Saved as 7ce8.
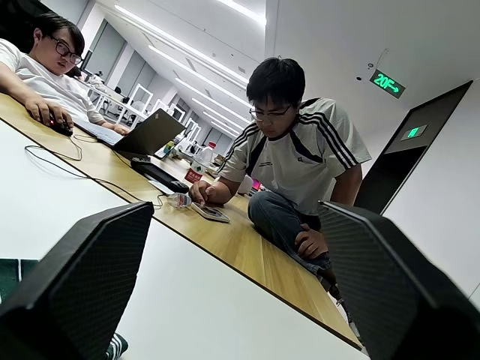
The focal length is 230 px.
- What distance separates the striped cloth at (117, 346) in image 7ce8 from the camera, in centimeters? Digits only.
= 18.1
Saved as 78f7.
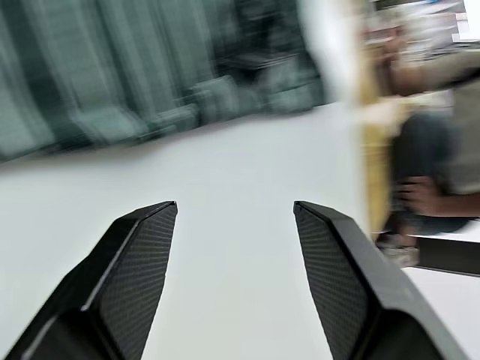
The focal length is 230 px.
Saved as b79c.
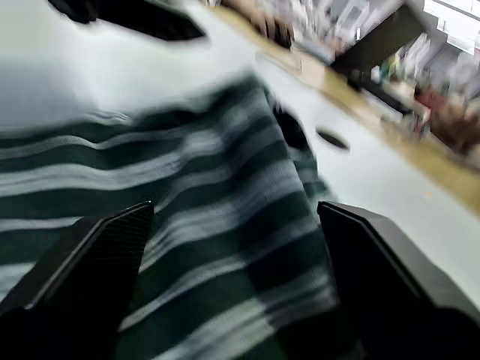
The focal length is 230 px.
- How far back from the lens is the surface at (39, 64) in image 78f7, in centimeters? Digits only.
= 12.5
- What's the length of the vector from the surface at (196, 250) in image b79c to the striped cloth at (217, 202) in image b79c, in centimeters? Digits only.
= 3.0
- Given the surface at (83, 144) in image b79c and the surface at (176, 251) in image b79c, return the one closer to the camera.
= surface at (176, 251) in image b79c
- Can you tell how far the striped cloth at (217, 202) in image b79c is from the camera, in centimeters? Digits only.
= 12.2
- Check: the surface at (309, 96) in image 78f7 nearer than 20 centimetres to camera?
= No.
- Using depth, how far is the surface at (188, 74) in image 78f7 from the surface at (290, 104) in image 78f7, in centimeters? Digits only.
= 14.5
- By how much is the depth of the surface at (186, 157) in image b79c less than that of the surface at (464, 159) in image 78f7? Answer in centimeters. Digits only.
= 67.1
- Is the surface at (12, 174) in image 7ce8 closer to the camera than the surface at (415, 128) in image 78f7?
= Yes.
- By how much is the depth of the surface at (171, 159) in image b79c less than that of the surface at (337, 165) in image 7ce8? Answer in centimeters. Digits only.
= 72.9
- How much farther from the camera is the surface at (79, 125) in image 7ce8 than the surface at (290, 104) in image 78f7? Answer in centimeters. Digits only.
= 54.6
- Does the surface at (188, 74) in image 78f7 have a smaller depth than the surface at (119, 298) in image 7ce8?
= No.
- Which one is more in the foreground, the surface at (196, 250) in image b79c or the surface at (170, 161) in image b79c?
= surface at (196, 250) in image b79c
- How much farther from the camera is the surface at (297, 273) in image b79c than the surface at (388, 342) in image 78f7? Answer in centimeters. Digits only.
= 4.0
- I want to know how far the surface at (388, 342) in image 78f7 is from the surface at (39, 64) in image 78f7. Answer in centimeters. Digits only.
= 19.6
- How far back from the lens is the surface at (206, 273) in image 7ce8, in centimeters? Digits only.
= 40.3
